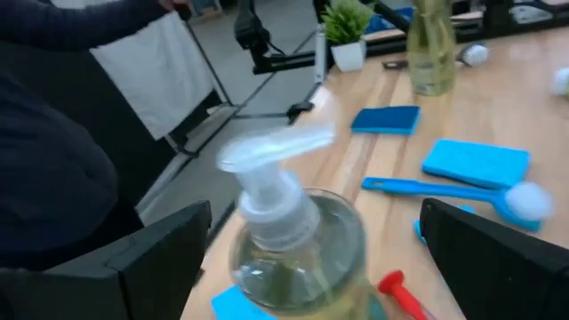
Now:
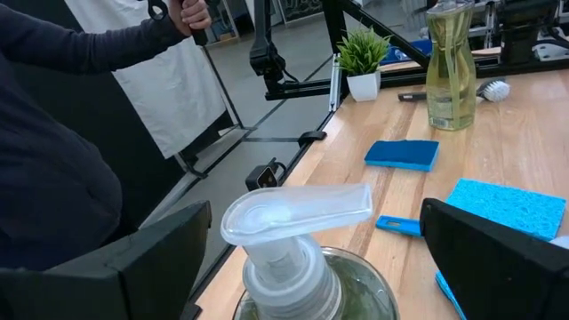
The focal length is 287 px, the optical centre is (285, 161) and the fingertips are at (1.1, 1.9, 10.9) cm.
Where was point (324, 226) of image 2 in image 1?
[301, 149]
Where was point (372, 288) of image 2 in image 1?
[347, 222]
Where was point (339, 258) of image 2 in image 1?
[321, 198]
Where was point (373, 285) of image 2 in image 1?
[348, 220]
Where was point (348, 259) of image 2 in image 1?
[329, 198]
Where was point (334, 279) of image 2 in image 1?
[314, 209]
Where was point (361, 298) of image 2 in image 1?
[335, 227]
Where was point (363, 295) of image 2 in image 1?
[337, 225]
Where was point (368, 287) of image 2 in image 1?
[343, 221]
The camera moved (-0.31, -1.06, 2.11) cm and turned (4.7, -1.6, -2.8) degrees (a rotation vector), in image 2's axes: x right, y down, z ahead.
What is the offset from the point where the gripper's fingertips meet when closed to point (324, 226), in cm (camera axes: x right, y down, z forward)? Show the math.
Same point in image 1: (301, 149)
Lens distortion: small
Without the rotation = (301, 149) rotated by (-4.7, 1.6, 2.8) degrees = (309, 174)
Shift in y = 174 - 226 = -52 px
Pixels from centre = 174 - 161 = 13 px
Depth = (focal length · move down - pixels from centre · move ahead) / shift = (287 · (-1.06) - 13 · 2.11) / (-52) = (-304.22 - 27.43) / (-52) = -331.65 / (-52) = 6.4 cm
Right of the camera = (x - centre x) · depth / focal length = (324 - 285) · 6.4 / 287 = 0.9 cm
Down from the camera = (y - centre y) · depth / focal length = (226 - 161) · 6.4 / 287 = 1.4 cm
From the fingertips = (right, down, depth) - fingertips = (0.9, 1.4, 6.4) - (1.1, 1.9, 10.9) = (-0.2, -0.5, -4.5) cm
Between the fingers? no
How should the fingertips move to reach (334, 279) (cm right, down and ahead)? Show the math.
Same point in image 1: (314, 209)
Lens distortion: small
Without the rotation = (314, 209) rotated by (-4.7, 1.6, 2.8) degrees = (320, 235)
Shift in y = 235 - 279 = -44 px
Pixels from centre = 235 - 161 = 74 px
Depth = (focal length · move down - pixels from centre · move ahead) / shift = (287 · (-1.06) - 74 · 2.11) / (-44) = (-304.22 - 156.14) / (-44) = -460.36 / (-44) = 10.5 cm
Right of the camera = (x - centre x) · depth / focal length = (334 - 285) · 10.5 / 287 = 1.8 cm
Down from the camera = (y - centre y) · depth / focal length = (279 - 161) · 10.5 / 287 = 4.3 cm
From the fingertips = (right, down, depth) - fingertips = (1.8, 4.3, 10.5) - (1.1, 1.9, 10.9) = (0.7, 2.4, -0.4) cm
Between the fingers? no
